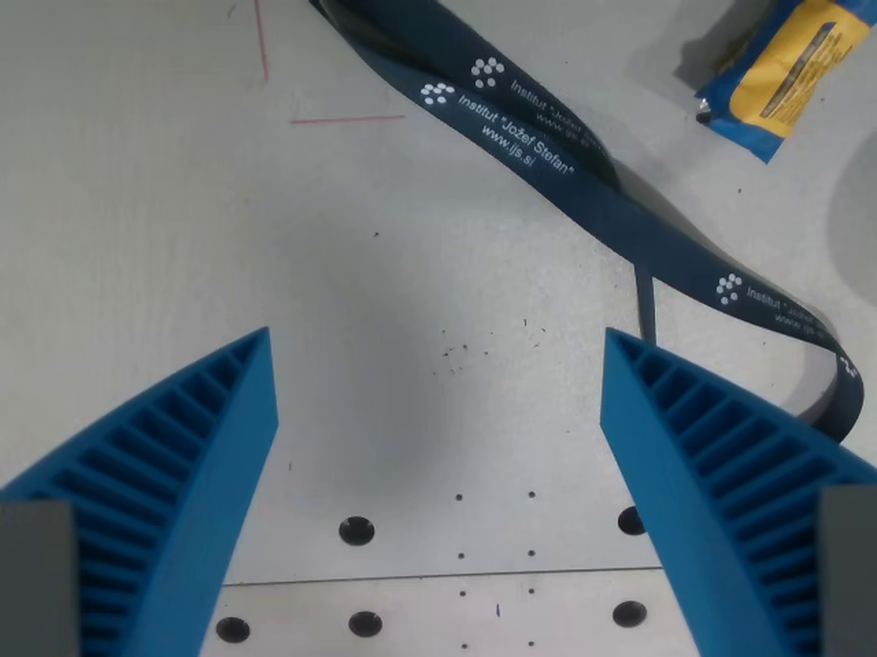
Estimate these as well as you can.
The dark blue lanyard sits 32.1 centimeters from the camera.
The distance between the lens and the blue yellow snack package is 31.1 centimeters.
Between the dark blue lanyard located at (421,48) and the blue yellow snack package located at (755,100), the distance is 12.7 centimeters.
